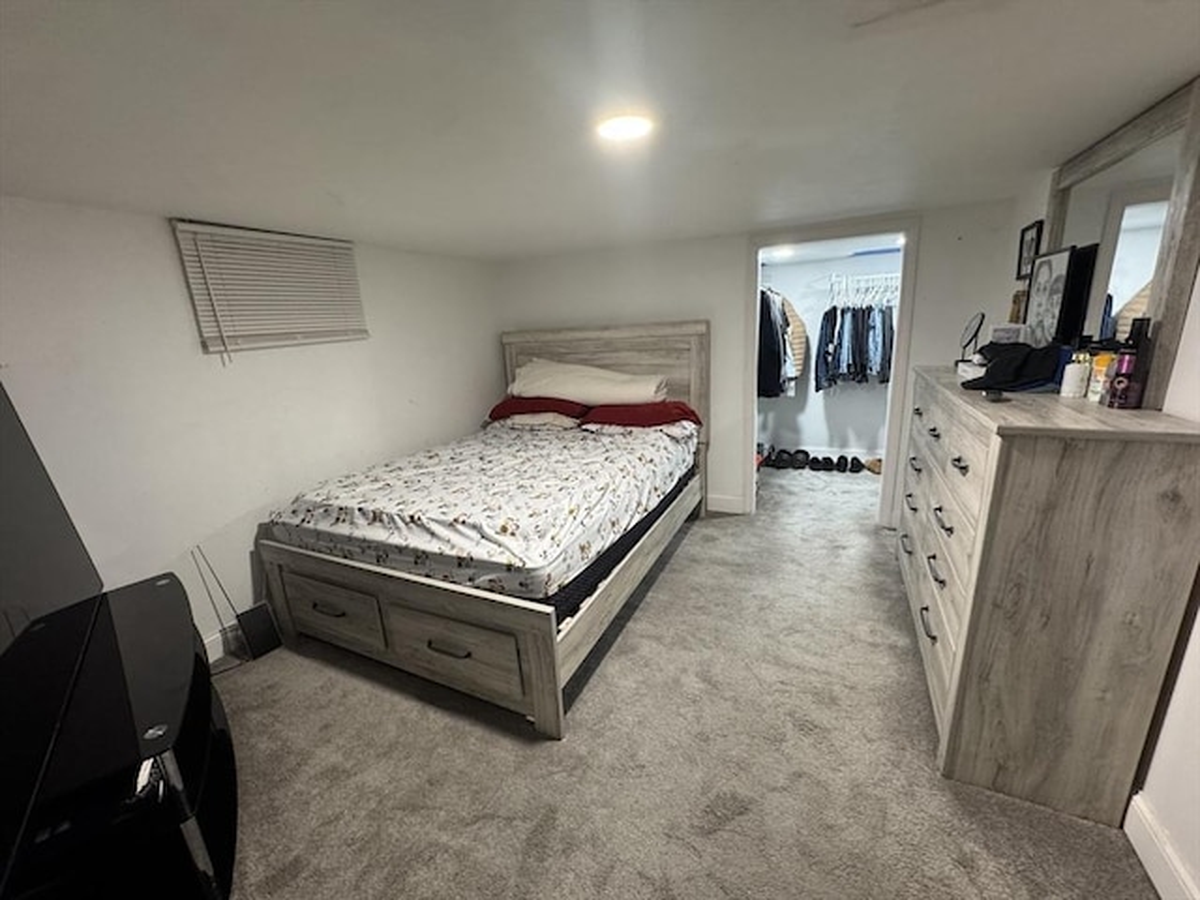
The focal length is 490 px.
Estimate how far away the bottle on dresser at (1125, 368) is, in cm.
133.7
